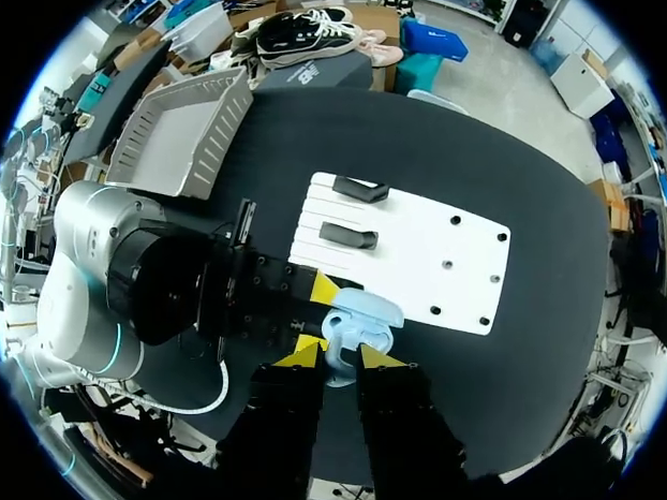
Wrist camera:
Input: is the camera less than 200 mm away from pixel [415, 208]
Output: No
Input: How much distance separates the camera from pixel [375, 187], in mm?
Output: Estimated at 267 mm.
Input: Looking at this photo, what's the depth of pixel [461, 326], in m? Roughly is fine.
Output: Approximately 0.26 m.
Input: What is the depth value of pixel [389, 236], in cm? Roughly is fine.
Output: Estimated at 28 cm.
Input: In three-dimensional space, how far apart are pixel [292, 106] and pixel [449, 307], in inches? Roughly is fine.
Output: It comes to 16 in.
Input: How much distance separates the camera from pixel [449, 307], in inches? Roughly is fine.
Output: Roughly 10 in.
